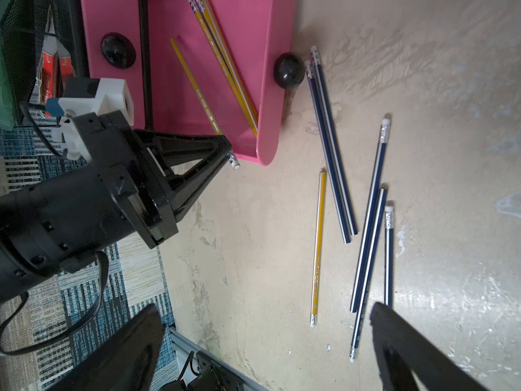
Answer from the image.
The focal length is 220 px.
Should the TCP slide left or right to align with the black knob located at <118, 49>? left
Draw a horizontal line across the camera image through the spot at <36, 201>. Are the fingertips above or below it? below
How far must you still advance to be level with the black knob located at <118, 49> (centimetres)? 19.5cm
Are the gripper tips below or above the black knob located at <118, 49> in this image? below
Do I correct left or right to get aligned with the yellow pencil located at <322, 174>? right
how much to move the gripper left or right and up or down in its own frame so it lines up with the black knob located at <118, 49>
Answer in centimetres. left: 15.1cm and up: 11.0cm
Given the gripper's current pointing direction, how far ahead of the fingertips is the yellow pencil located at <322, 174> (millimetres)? 170mm
